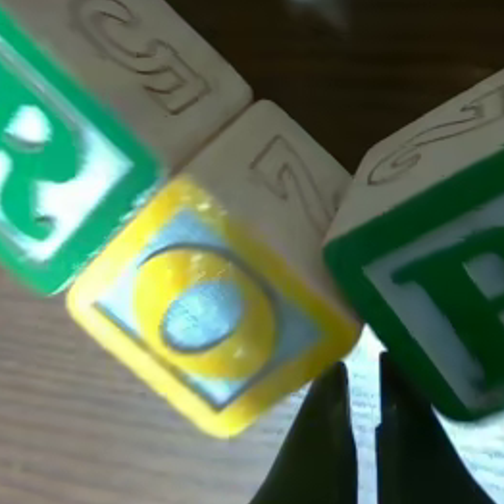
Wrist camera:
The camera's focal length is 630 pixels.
The width of the yellow-faced wooden cube at pixel (204, 299) is 4.0 cm.
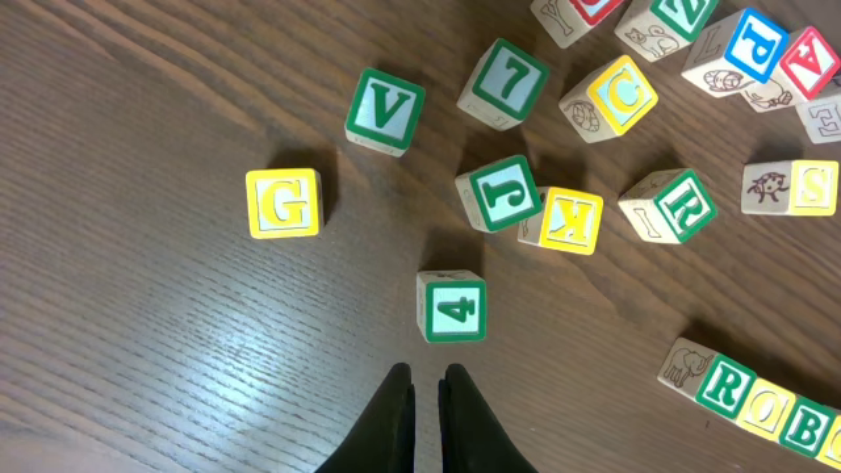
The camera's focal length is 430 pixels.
The width of the yellow cube at pixel (284, 189) is 3.1 cm.
